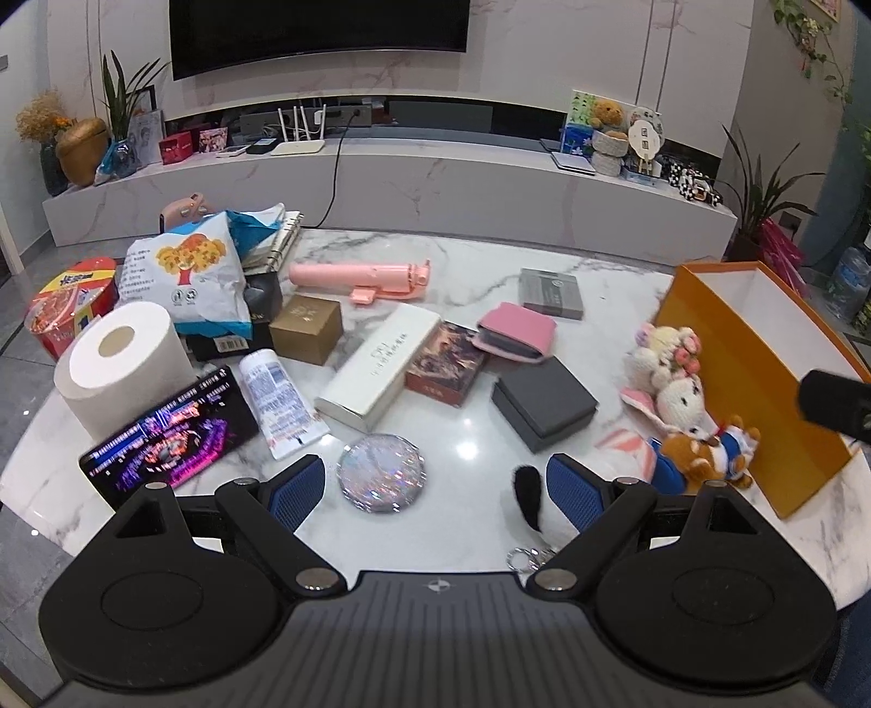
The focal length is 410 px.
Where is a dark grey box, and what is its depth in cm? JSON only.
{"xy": [545, 403], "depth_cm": 34.6}
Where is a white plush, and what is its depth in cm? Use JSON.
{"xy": [527, 488], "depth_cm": 28.1}
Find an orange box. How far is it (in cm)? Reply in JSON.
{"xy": [746, 376], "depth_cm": 32.1}
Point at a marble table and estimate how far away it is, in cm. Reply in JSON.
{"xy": [468, 539], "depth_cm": 28.7}
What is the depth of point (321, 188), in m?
1.36
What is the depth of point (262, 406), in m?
0.35
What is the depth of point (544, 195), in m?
1.28
